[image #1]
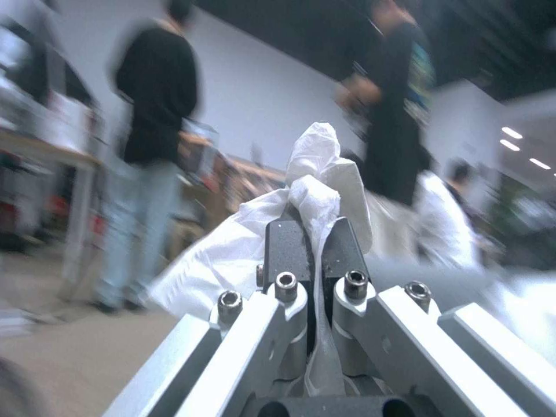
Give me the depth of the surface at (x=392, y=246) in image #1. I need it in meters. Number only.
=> 1.22
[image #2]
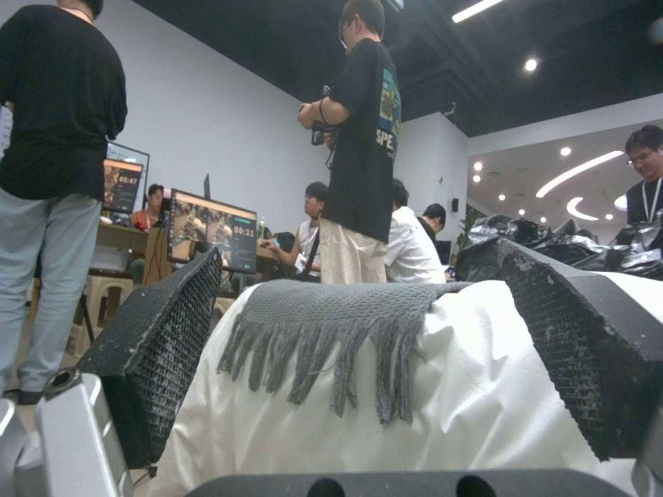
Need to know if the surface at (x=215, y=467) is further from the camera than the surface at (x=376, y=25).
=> no
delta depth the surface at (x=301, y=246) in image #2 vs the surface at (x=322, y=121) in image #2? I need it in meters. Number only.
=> 1.25
